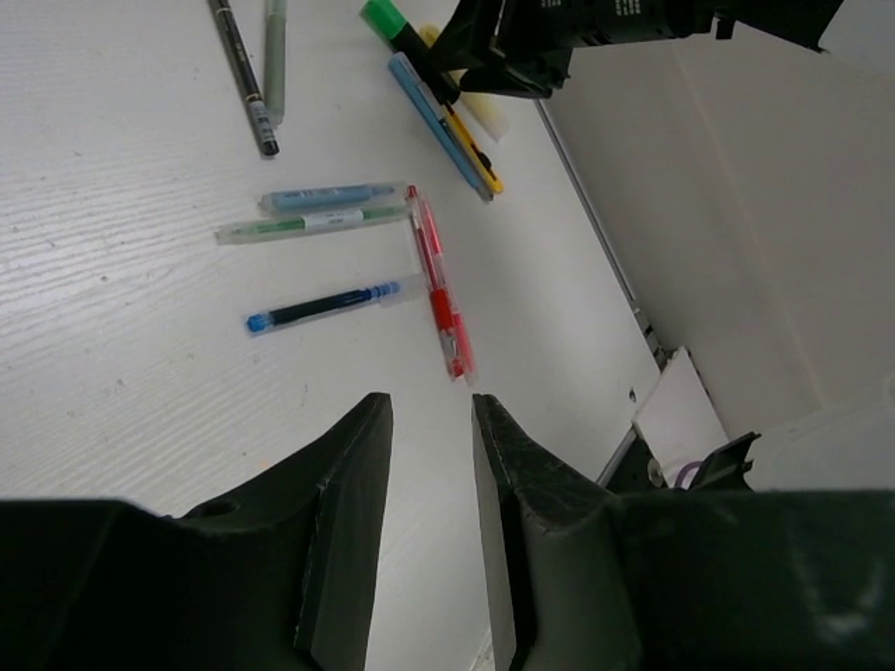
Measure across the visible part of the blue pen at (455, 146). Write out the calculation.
Actual span ≈ 14.1 cm
Edge pixels: (393, 56), (492, 198)
Apparent span = √((492 − 393)² + (198 − 56)²) = 173 px
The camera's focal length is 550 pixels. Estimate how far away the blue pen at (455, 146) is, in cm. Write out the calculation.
Distance from the camera = focal length × actual span / apparent span = 550 × 14.1 / 173 = 44.8 cm
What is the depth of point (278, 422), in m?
0.30
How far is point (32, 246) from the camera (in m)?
0.24
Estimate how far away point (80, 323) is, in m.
0.24
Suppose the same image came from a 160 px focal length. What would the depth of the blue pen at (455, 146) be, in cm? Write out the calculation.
Distance from the camera = focal length × actual span / apparent span = 160 × 14.1 / 173 = 13.0 cm
